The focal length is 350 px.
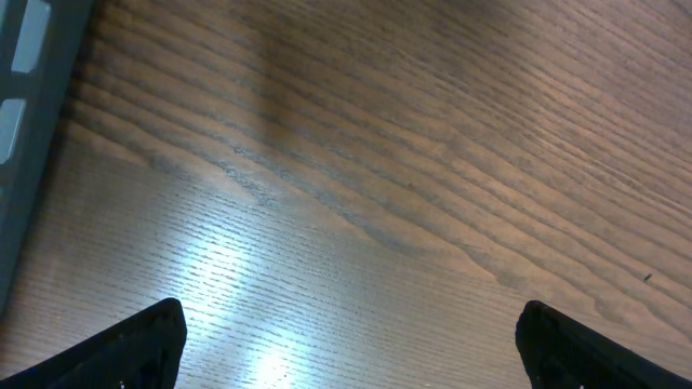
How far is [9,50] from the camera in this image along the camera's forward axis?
0.115m

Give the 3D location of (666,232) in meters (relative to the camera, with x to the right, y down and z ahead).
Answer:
(0.221, 0.026, 0.242)

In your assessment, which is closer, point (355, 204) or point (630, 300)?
point (355, 204)

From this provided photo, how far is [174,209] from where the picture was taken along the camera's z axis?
0.192 m

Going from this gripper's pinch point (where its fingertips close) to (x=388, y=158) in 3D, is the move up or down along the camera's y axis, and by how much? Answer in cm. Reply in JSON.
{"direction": "up", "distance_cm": 5.5}

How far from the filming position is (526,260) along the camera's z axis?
23.1 centimetres

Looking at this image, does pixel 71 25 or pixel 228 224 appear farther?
pixel 228 224

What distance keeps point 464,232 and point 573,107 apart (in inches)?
4.01

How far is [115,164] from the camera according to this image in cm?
18.4

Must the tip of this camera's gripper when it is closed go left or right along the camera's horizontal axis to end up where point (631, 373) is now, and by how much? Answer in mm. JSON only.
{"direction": "right", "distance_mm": 49}

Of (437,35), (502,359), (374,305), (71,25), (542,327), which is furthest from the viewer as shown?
(502,359)

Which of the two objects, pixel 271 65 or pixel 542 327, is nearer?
pixel 542 327

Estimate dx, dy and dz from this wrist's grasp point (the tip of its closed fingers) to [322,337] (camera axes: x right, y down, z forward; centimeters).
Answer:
(-1.6, 5.6, 12.6)

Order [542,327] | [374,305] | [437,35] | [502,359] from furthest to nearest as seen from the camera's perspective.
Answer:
[502,359] > [374,305] > [437,35] > [542,327]

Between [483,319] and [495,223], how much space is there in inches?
2.64

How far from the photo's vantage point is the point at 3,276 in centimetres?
17.4

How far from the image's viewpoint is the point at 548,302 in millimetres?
240

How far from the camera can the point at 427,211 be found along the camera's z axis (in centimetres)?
21.4

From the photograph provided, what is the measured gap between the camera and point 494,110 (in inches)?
8.16

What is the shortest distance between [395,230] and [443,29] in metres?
0.118

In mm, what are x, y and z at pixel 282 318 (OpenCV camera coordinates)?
(-41, 75, 214)

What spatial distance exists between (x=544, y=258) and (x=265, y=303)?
0.183m

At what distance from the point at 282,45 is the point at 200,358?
188 millimetres

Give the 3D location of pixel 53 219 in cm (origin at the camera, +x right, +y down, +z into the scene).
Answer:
(-15.7, 1.3, 18.5)

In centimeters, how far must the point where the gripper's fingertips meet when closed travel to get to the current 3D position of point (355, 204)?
11.5

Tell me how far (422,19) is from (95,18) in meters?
0.165

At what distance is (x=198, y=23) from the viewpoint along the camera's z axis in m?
0.176
